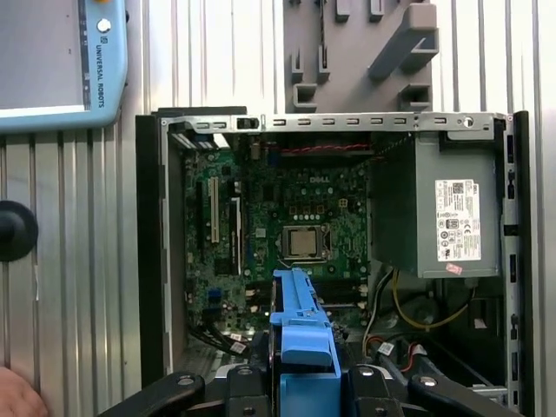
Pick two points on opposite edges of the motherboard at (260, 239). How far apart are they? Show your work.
True size ≈ 24.5 cm
Edge pixels: (186, 240), (369, 239)
Apparent size = √((369 − 186)² + (240 − 239)²) = 183 px
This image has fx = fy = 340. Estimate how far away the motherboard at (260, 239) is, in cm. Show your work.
Depth = focal length × true size ÷ apparent size = 340 × 24.5 ÷ 183 = 45.5 cm
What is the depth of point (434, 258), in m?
0.325
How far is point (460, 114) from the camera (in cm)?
31.3
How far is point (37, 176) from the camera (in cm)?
47.0
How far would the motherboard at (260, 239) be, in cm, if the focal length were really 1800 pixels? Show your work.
Depth = focal length × true size ÷ apparent size = 1800 × 24.5 ÷ 183 = 241.0 cm
